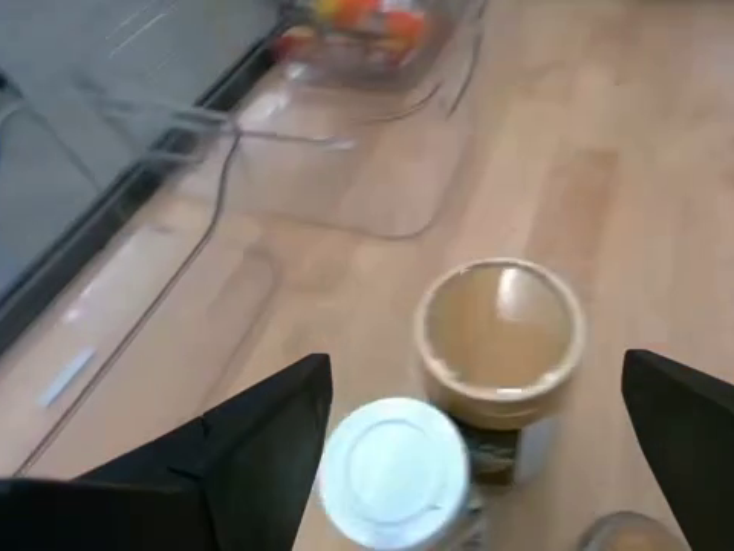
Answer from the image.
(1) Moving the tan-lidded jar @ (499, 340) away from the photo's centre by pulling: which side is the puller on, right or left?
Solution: right
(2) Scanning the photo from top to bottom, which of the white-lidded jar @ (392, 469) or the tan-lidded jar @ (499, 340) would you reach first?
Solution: the tan-lidded jar
